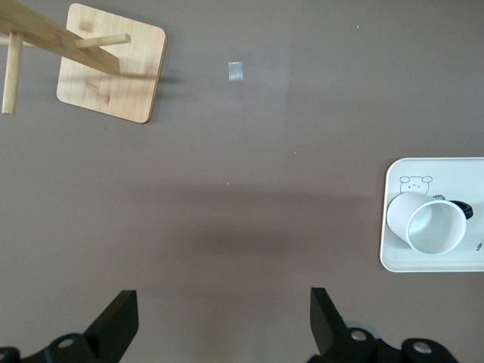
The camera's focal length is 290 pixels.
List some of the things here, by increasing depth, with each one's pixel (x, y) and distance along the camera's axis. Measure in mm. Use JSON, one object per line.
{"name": "wooden mug rack", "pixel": [111, 64], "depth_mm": 458}
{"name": "clear tape piece", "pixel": [235, 69], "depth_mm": 496}
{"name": "white tray", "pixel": [454, 178], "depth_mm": 532}
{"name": "white mug", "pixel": [430, 225], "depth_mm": 535}

